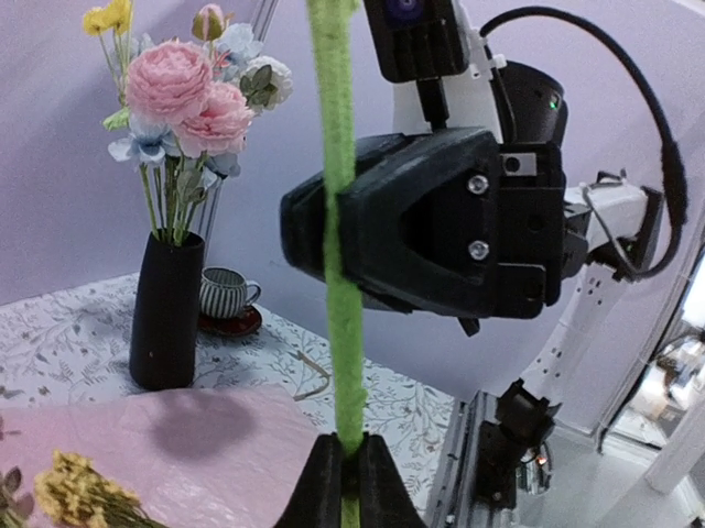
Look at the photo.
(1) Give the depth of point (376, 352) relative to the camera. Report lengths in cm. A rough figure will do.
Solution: approx. 78 cm
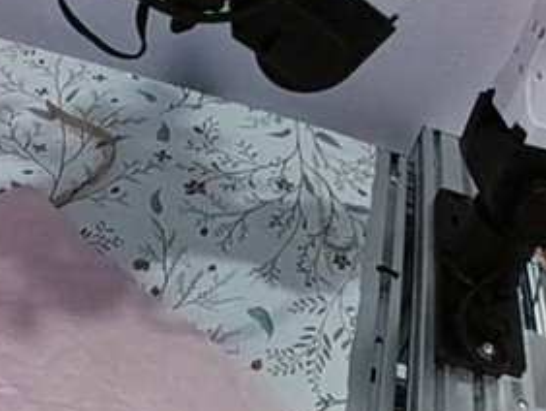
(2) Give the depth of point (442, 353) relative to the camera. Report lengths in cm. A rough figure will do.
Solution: approx. 43 cm
